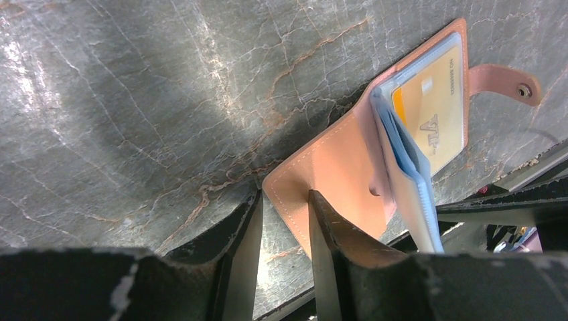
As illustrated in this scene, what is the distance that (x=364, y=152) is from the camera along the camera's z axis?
6.52 inches

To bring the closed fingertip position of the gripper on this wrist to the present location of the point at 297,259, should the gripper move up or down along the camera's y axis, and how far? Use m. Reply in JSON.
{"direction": "down", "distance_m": 0.046}

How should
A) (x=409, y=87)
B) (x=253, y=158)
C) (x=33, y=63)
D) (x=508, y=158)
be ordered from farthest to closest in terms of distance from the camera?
1. (x=508, y=158)
2. (x=409, y=87)
3. (x=253, y=158)
4. (x=33, y=63)

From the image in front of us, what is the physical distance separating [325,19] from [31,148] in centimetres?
12.3

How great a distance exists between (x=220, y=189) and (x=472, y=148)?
223mm

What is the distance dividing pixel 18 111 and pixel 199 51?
0.198 feet

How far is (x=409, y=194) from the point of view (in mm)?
148

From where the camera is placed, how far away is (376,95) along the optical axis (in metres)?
0.16

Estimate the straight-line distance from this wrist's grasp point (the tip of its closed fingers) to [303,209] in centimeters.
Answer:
1.8

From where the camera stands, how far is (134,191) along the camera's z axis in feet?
0.39

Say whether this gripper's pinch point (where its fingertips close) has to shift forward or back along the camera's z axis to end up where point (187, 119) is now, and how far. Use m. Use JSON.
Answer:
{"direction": "back", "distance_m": 0.032}

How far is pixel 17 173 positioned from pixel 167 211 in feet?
0.17

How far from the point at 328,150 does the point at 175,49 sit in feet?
0.28

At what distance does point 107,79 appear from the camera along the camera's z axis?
3.87 inches

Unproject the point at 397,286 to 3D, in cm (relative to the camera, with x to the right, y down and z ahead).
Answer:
(1.5, 1.7, 3.9)

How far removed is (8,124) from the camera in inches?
3.54

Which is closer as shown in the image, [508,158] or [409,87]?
[409,87]

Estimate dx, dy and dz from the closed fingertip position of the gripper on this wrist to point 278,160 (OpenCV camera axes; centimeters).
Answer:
(-0.3, -1.9, 0.0)

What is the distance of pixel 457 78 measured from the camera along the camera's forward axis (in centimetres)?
18.2

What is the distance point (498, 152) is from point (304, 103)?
0.785 feet

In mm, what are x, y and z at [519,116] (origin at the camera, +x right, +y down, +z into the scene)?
(217, -43, 271)

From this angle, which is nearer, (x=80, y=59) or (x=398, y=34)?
(x=80, y=59)

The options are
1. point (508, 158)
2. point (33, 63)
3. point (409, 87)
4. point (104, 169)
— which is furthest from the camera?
point (508, 158)

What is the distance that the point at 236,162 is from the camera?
0.14 metres

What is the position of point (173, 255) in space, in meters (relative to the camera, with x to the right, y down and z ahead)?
(-0.029, 0.023, 0.071)

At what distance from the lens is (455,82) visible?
0.18 meters
